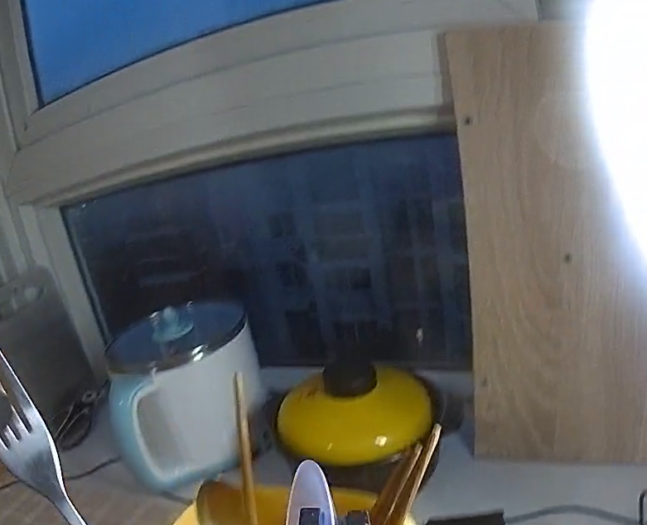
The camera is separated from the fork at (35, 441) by 0.166 metres.
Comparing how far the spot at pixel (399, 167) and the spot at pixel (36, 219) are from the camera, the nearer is the spot at pixel (399, 167).
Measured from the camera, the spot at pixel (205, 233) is 0.665 metres away.
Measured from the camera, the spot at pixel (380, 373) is 0.473 metres away.
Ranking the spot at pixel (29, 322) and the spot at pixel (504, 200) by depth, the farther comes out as the spot at pixel (29, 322).
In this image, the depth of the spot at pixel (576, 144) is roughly 0.388 metres.
